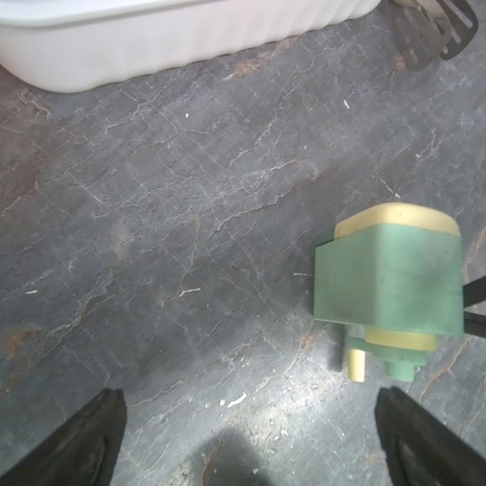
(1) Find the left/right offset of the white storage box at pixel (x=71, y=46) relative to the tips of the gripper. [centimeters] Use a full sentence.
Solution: The side-to-side move that centers the gripper on the white storage box at pixel (x=71, y=46) is 9 cm to the left.
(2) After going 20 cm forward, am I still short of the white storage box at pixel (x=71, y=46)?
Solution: no
